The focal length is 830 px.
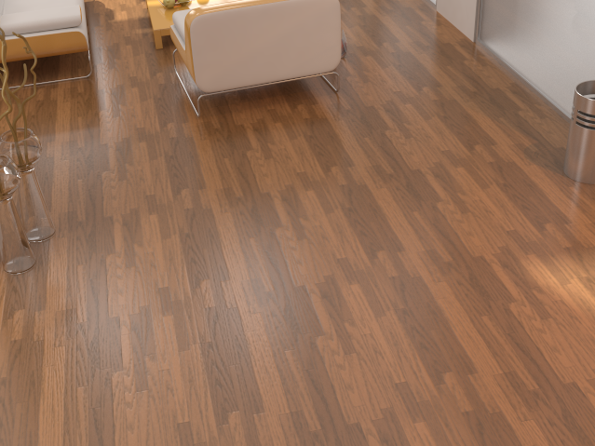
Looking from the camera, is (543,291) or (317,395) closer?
(317,395)

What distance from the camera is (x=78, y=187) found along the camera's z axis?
4.33 metres

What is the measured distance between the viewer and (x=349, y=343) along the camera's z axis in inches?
128

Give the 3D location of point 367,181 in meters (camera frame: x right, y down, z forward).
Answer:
(0.36, -0.22, 4.26)

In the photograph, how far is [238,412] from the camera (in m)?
2.97

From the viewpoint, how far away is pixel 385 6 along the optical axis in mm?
6465

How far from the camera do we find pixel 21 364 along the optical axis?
321 cm

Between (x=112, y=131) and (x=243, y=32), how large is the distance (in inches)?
38.6

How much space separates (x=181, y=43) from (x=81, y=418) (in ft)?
9.13

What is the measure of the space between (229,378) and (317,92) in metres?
2.54

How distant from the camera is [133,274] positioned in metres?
3.67

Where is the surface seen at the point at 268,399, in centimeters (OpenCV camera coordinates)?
(-11, 64, 301)

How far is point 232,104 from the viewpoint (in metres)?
5.10

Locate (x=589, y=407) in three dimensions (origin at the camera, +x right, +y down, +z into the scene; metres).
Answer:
(1.01, 0.64, 2.94)

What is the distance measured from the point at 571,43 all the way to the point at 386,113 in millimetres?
1075

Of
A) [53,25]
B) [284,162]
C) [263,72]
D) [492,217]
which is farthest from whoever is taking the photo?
[53,25]

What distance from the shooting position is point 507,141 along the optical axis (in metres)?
4.55

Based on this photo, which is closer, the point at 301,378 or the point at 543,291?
the point at 301,378

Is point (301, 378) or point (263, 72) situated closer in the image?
point (301, 378)

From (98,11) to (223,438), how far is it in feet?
15.7

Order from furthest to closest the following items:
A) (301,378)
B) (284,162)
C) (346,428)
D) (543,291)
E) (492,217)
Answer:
1. (284,162)
2. (492,217)
3. (543,291)
4. (301,378)
5. (346,428)

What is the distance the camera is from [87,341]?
10.8ft

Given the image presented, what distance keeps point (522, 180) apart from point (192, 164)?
173cm
